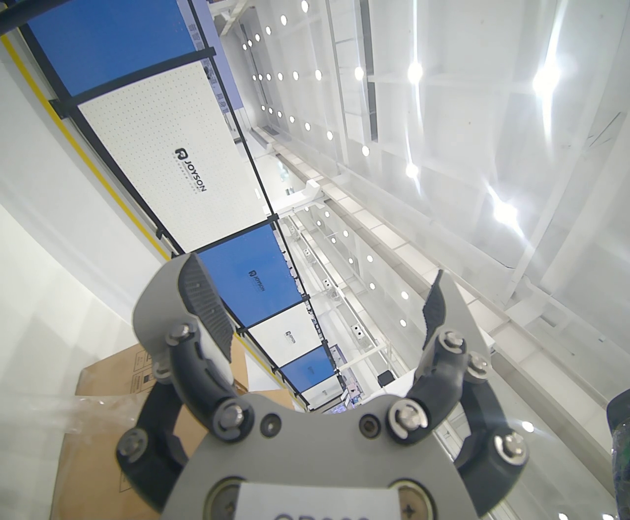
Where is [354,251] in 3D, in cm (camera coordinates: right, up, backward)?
(111.0, 26.8, -776.5)

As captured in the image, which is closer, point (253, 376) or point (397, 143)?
point (253, 376)

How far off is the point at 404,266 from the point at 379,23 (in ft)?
17.668

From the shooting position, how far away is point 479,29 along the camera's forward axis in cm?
321.3

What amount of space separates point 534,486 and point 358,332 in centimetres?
490.7

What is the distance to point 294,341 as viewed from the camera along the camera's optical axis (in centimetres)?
404.3

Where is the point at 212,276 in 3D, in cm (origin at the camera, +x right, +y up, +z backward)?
(-127.4, -19.4, -274.4)

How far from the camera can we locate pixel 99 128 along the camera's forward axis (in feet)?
5.320

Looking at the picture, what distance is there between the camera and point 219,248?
2580 millimetres

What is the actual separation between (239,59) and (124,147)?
8650mm

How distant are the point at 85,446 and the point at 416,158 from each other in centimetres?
621.5

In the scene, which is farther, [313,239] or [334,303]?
[313,239]

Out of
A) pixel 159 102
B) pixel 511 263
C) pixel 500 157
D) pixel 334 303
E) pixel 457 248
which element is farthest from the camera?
pixel 334 303

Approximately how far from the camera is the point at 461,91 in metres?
3.953

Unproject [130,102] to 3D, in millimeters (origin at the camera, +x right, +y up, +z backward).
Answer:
(-1403, 1152, -1614)

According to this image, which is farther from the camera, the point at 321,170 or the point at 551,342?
the point at 321,170

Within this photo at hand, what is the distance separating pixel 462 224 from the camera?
17.091ft

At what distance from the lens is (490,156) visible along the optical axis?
411.2 centimetres

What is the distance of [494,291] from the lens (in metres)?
5.148

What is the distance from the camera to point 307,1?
5.216m

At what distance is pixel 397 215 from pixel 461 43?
3.842 m

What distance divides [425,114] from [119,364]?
5912 mm

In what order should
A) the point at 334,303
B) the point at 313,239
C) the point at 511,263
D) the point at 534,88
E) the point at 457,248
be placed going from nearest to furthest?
the point at 534,88, the point at 511,263, the point at 457,248, the point at 334,303, the point at 313,239
